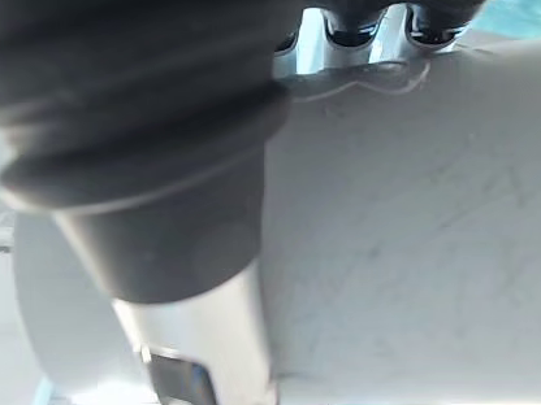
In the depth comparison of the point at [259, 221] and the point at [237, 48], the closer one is the point at [237, 48].
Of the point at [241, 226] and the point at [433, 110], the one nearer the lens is the point at [241, 226].
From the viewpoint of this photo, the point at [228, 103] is 52 mm away.
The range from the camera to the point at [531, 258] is 81 mm.
